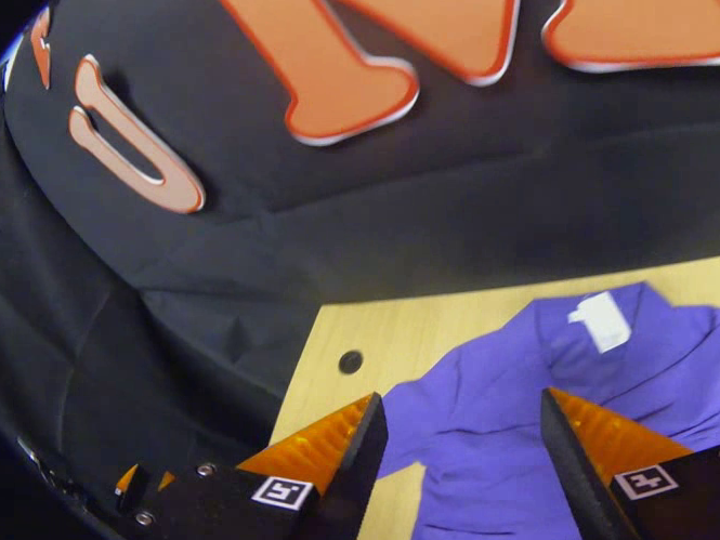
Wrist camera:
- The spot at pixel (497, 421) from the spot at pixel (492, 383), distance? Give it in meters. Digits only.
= 0.063
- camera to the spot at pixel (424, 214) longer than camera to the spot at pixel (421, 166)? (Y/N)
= Y.
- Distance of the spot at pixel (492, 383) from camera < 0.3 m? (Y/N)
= N.
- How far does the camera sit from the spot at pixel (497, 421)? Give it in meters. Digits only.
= 0.370
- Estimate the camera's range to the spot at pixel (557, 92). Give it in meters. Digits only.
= 0.181
